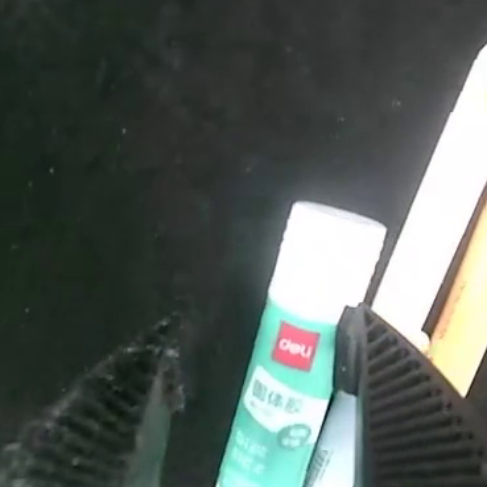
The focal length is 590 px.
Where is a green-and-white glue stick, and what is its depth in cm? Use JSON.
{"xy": [333, 246], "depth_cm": 12.3}
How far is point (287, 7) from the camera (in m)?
0.12
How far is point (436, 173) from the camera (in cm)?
13.1
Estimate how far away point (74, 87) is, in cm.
12.1
